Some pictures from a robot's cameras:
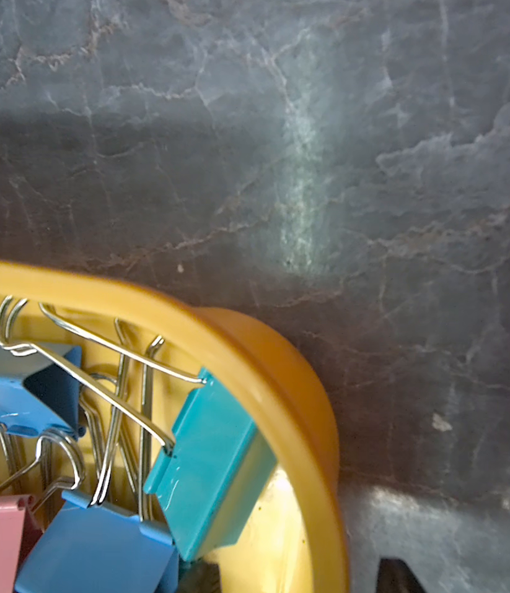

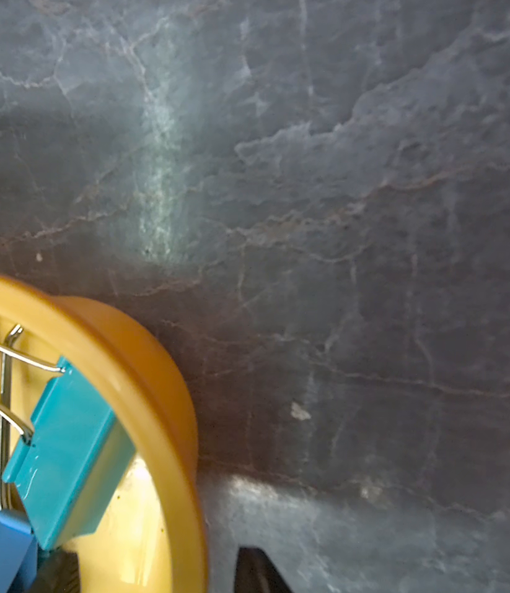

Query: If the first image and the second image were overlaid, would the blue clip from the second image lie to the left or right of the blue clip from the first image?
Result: left
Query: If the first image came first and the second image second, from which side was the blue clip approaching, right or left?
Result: right
